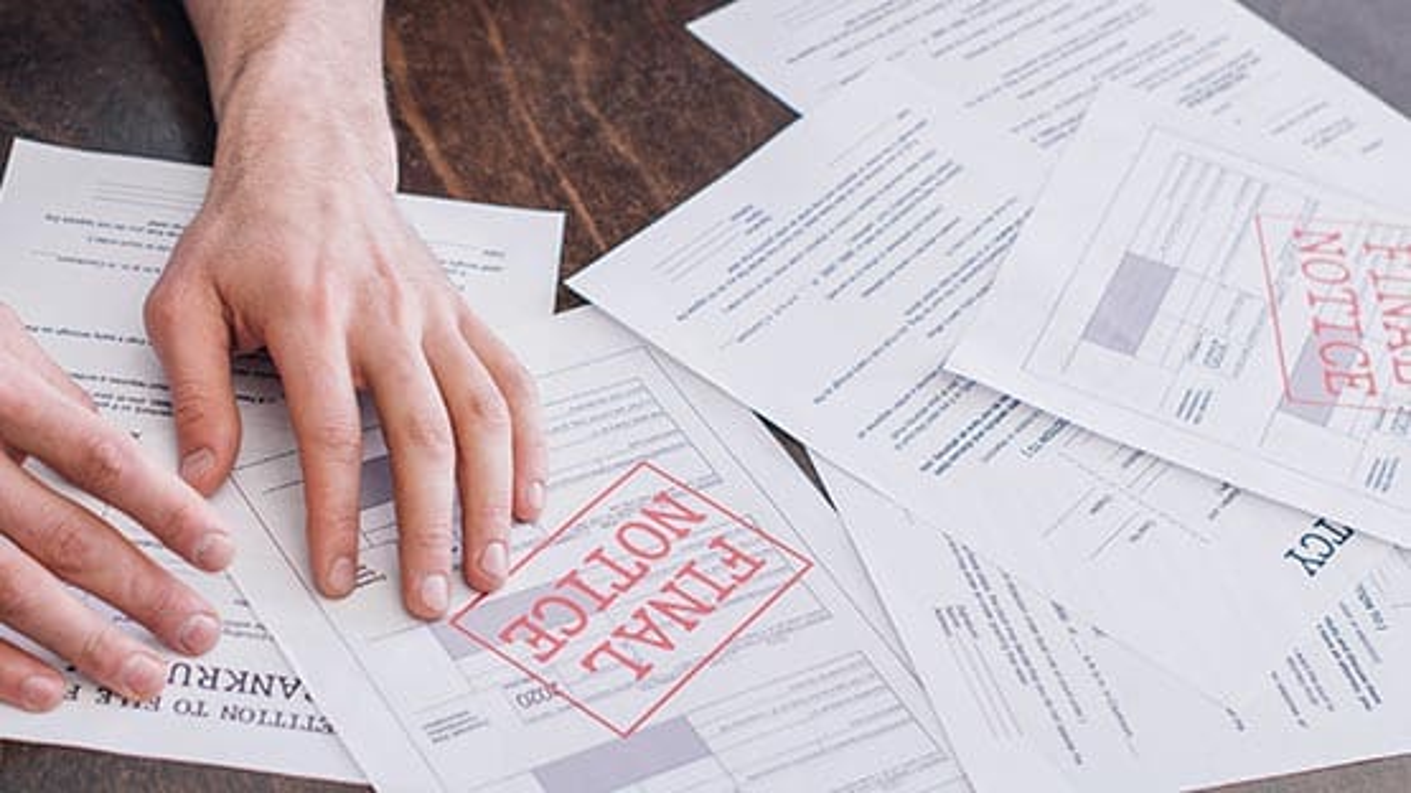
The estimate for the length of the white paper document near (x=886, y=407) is 27.0 centimetres.
